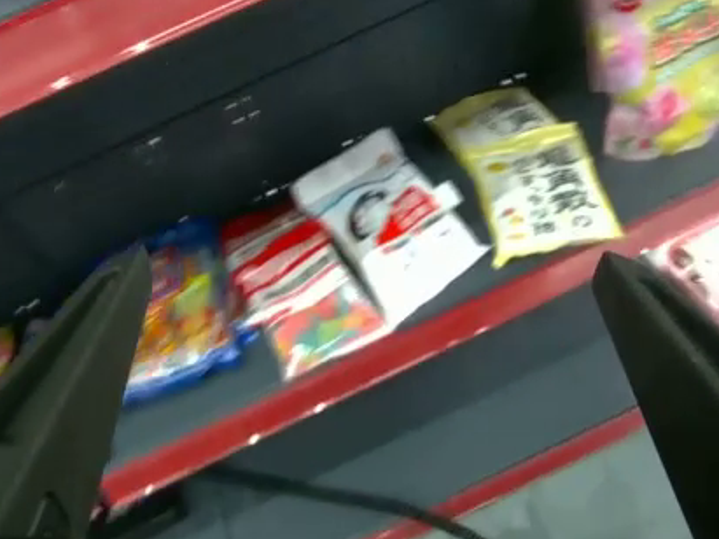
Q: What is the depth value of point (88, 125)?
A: 65.0 centimetres.
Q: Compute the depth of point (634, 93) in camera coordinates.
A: 64.6 centimetres.
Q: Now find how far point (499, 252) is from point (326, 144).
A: 28.6 centimetres.
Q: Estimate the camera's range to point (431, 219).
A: 66.2 centimetres.
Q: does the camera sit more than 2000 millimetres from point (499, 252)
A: No.
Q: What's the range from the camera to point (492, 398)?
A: 96.8 centimetres.
